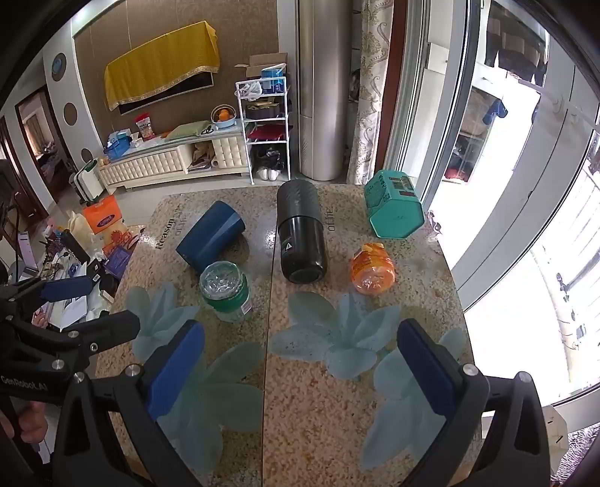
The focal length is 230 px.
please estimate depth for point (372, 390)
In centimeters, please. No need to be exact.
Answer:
26 centimeters
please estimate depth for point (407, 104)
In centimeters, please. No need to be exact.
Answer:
111 centimeters
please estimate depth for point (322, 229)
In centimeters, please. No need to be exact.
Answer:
36 centimeters
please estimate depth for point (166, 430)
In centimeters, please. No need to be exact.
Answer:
21 centimeters
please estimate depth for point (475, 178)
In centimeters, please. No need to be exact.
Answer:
138 centimeters
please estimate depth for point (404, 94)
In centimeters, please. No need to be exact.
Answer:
107 centimeters
